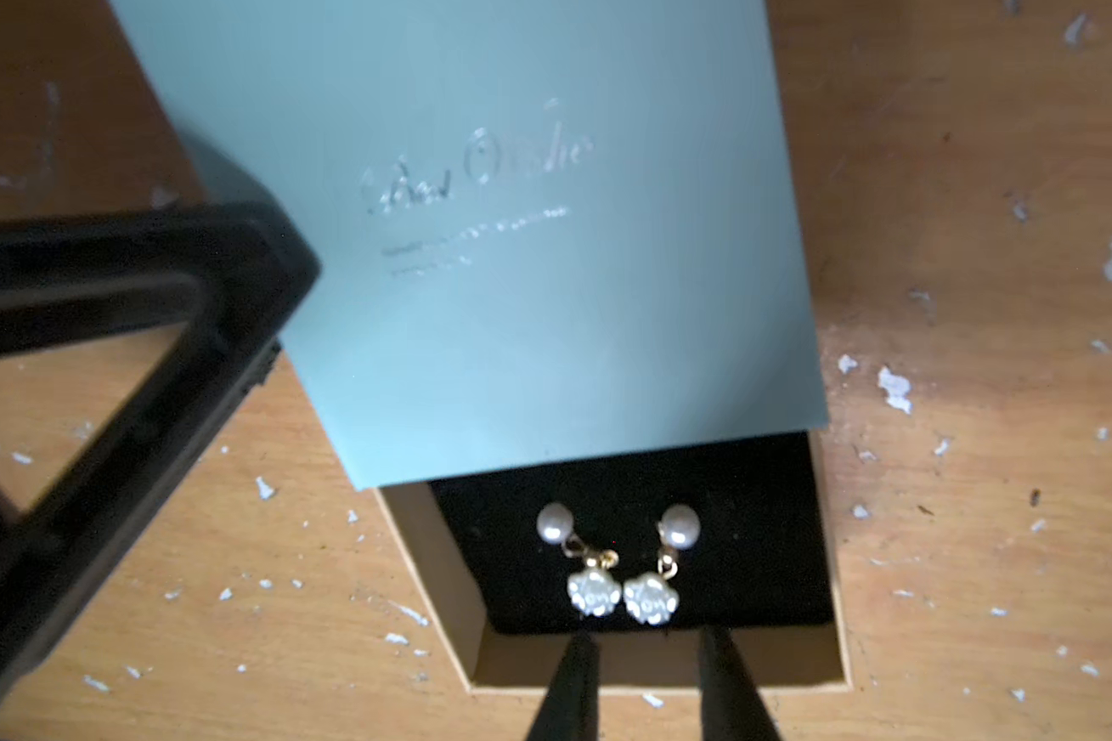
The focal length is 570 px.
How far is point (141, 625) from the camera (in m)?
0.208
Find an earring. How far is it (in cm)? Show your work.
Pixel: (593, 588)
Opposite edges: (557, 502), (610, 612)
Apparent size = sqrt((610 - 557)^2 + (612 - 502)^2) = 122 px
True size ≈ 2.7 cm
Depth = focal length * true size / apparent size = 570 * 2.7 / 122 = 12.6 cm
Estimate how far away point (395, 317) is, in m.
0.096
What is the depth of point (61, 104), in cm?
13.1
